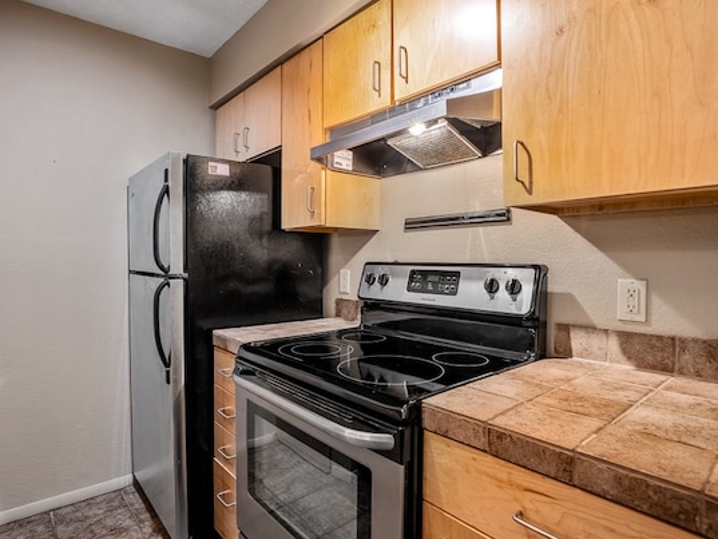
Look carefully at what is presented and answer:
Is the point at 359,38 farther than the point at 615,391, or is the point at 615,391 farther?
the point at 359,38

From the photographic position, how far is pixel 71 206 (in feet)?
7.17

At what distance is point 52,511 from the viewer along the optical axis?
6.95ft

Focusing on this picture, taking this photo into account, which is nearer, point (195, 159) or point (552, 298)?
point (552, 298)

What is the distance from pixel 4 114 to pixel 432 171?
6.87 ft

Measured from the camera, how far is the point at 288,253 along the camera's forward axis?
83.2 inches

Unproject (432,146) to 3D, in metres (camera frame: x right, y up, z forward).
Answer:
(0.27, 0.46, 1.56)

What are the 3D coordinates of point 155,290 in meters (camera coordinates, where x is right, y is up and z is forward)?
(-0.94, -0.10, 1.91)

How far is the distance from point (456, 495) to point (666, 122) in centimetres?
88

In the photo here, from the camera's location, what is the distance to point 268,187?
2.04 meters

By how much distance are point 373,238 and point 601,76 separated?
3.90ft

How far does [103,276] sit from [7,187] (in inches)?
24.0

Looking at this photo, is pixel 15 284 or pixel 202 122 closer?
pixel 15 284

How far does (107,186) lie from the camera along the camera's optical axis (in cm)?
230

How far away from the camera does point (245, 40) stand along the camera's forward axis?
2.29 metres

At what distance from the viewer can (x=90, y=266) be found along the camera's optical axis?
225cm

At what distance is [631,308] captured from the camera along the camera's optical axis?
123cm

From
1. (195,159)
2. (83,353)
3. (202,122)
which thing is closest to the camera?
(195,159)

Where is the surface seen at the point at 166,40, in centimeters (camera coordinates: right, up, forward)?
(-115, 136, 245)

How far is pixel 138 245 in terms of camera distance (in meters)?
2.15

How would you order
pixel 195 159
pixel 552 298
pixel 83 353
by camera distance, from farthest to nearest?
pixel 83 353, pixel 195 159, pixel 552 298

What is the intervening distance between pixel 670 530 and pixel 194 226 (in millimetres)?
1720

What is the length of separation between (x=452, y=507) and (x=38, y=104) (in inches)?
101
